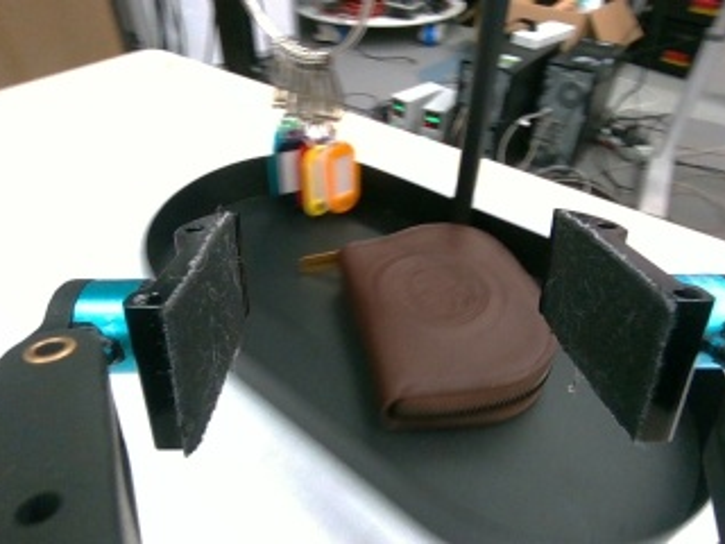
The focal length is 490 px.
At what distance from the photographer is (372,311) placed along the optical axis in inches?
8.78

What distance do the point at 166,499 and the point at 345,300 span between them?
0.13 m

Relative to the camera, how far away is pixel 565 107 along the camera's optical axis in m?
1.48

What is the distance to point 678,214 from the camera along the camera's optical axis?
1432 mm

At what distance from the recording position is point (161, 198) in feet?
1.13

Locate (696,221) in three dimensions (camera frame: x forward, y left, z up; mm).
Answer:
(1406, -951, 145)

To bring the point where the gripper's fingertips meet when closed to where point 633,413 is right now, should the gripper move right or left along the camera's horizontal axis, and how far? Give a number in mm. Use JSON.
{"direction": "right", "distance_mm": 38}

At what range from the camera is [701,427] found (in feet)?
0.65

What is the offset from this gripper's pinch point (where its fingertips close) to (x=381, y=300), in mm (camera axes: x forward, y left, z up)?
(114, -2, -7)

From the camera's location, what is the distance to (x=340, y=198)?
308 millimetres

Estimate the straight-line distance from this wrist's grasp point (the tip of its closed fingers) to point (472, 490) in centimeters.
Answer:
11.3

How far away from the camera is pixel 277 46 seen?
0.27 meters

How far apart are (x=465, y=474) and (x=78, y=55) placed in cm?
181.0

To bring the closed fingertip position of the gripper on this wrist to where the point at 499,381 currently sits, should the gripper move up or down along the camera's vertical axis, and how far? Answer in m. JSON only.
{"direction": "down", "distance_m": 0.037}

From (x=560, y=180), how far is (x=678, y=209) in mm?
338

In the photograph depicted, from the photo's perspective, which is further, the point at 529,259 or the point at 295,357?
the point at 529,259

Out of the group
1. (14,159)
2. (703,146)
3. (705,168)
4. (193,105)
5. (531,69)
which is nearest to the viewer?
(14,159)

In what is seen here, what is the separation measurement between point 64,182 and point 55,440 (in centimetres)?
37.0

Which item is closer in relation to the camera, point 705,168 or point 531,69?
point 531,69

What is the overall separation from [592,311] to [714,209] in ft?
5.54

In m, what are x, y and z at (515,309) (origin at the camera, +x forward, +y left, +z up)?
(0.219, -0.068, -0.017)

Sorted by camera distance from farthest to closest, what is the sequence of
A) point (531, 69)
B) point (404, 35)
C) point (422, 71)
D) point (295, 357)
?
1. point (404, 35)
2. point (422, 71)
3. point (531, 69)
4. point (295, 357)

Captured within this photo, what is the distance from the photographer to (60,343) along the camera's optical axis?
2.65 inches

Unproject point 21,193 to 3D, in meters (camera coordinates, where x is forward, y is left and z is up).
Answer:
(0.349, 0.246, 0.056)

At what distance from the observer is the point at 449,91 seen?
67.05 inches

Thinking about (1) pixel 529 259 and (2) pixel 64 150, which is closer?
(1) pixel 529 259

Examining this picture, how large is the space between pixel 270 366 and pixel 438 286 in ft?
0.29
